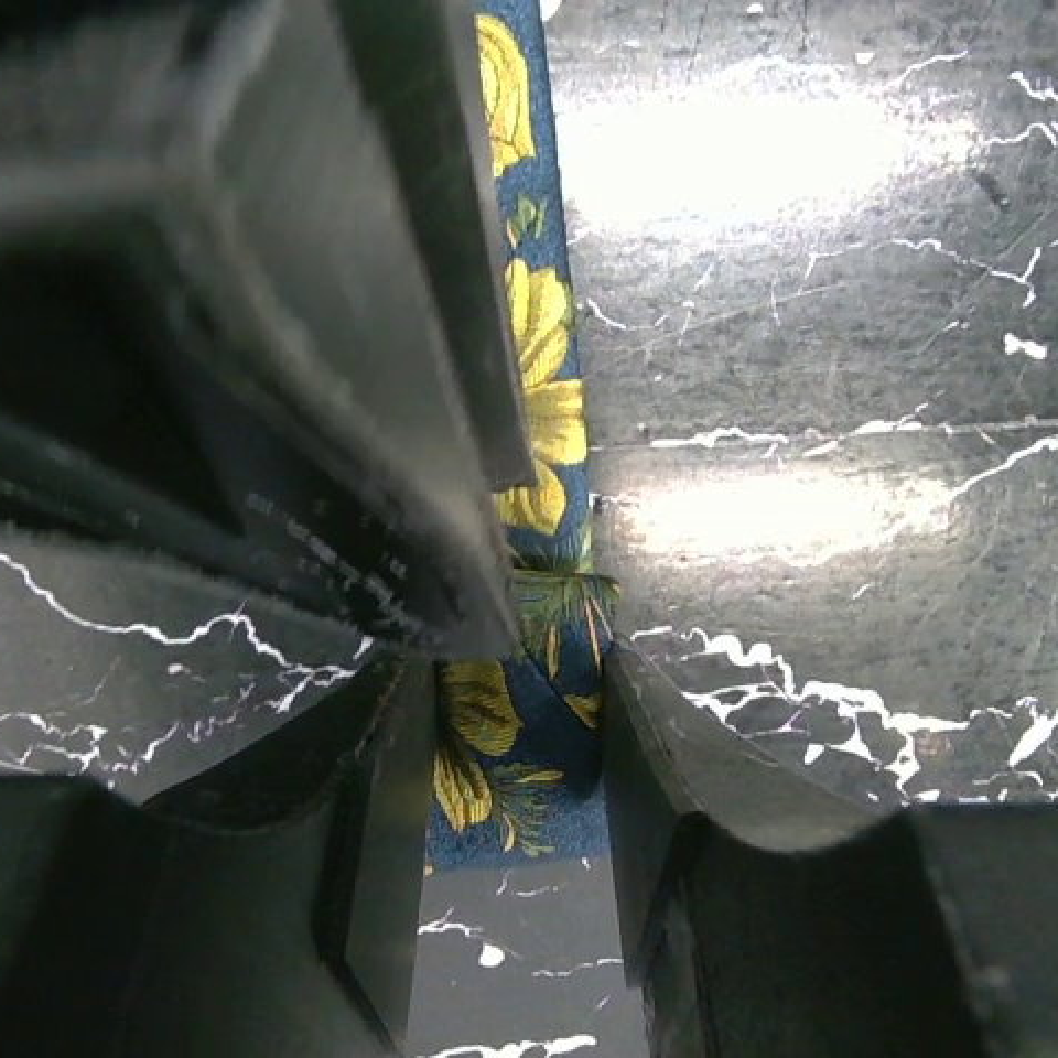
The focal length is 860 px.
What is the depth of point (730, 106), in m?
0.14
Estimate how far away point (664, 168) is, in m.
0.14
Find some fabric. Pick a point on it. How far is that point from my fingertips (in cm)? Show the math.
Where the fingertips would meet: at (523, 648), depth ≈ 14.9 cm
Fabric: at (519, 717), depth ≈ 15.2 cm
Ahead = object depth - fingertip depth = 15.2 - 14.9 = 0.3 cm
Right of the fingertips ≈ -0.1 cm
Down from the fingertips ≈ 1.3 cm
Total distance = sqrt(ahead^2 + right^2 + down^2) = sqrt(0.3^2 + (-0.1)^2 + 1.3^2) = 1.3 cm
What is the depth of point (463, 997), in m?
0.19
